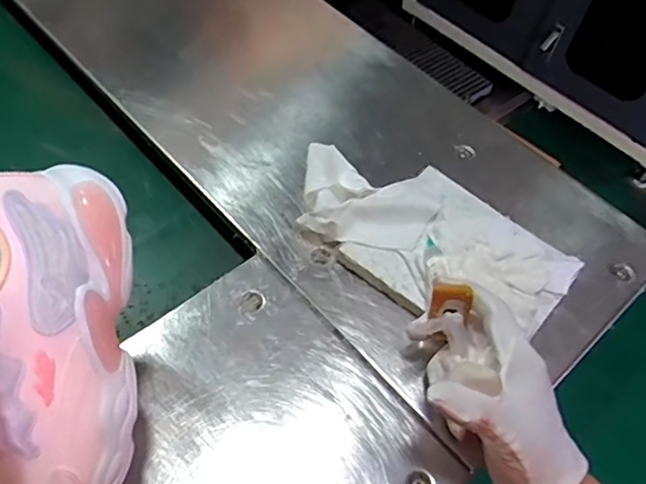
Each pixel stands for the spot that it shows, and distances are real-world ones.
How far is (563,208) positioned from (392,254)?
0.616 feet

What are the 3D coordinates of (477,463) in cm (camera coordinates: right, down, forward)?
(10.7, 15.3, 39.2)

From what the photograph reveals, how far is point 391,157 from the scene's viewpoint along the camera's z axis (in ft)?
1.850

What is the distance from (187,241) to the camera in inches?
20.48

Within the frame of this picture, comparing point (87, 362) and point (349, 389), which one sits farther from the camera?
point (349, 389)

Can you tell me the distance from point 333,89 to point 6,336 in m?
0.417

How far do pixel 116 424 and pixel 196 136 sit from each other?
0.313m

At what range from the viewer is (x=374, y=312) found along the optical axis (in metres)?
0.455

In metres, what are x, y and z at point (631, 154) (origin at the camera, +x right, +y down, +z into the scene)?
(0.880, -0.251, 1.625)

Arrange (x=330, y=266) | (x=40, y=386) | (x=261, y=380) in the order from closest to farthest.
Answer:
1. (x=40, y=386)
2. (x=261, y=380)
3. (x=330, y=266)

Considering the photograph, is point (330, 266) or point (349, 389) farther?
point (330, 266)

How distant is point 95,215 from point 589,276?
40.9cm

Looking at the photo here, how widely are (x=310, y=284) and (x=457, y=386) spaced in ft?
0.562

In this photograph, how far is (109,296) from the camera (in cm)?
31.4

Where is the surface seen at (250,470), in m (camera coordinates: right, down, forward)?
(-0.049, 0.154, 0.379)

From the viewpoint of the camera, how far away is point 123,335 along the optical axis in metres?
0.460

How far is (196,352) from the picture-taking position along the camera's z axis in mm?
422

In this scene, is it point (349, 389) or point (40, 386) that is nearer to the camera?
point (40, 386)

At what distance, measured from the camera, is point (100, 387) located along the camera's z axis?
0.310 meters

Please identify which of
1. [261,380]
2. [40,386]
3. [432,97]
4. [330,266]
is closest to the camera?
[40,386]

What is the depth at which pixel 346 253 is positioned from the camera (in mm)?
464

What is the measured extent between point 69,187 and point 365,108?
0.353m

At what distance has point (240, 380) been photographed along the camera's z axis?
41.3cm
